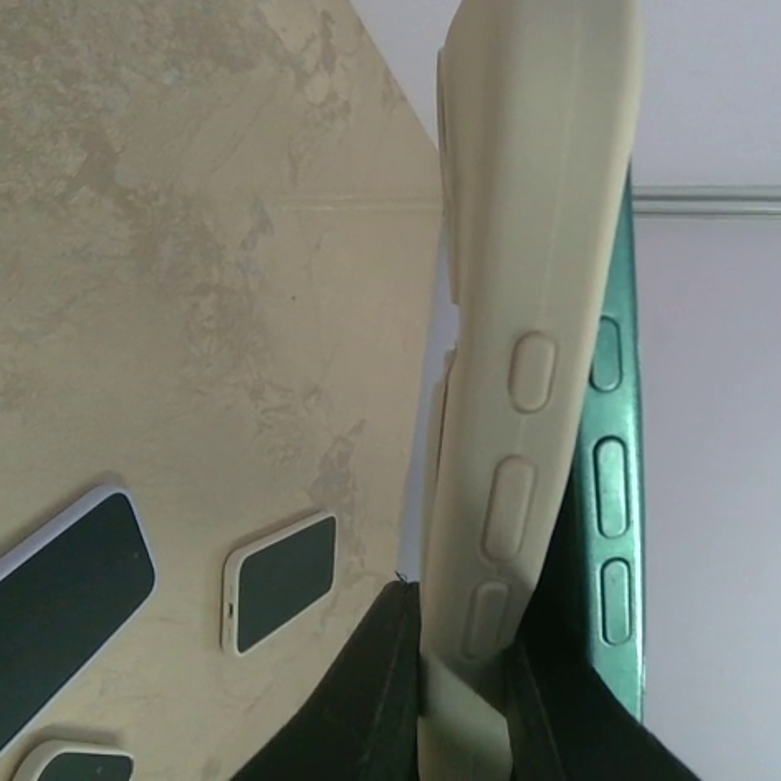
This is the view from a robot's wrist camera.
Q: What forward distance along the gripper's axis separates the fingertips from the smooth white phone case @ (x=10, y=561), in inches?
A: 5.8 inches.
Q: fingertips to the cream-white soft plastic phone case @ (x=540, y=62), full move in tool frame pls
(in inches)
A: Right 0.2 inches, up 2.9 inches and back 0.6 inches.
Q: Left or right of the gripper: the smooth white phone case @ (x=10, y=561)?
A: Left.
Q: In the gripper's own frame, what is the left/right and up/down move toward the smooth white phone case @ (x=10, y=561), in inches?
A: Left 7.7 inches and down 4.7 inches.
